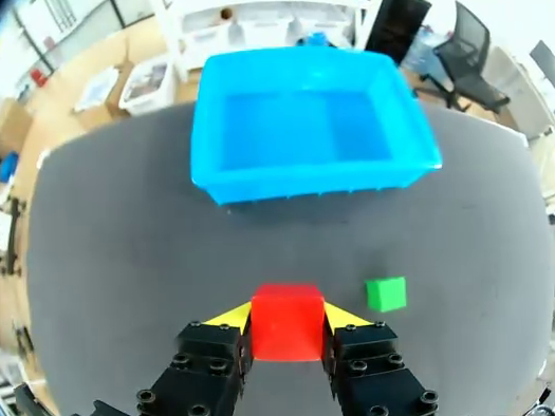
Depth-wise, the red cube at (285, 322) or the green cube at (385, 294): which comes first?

The red cube

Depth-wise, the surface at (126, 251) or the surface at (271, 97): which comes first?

The surface at (126, 251)

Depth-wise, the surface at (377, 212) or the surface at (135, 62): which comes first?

The surface at (377, 212)

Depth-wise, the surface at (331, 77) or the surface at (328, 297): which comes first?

The surface at (328, 297)

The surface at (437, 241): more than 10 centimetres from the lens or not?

Yep

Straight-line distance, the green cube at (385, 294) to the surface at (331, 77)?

Approx. 26.3 centimetres

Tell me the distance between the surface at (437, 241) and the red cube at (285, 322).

Approx. 23.5 centimetres

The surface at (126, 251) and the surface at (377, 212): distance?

Approx. 29.3 centimetres

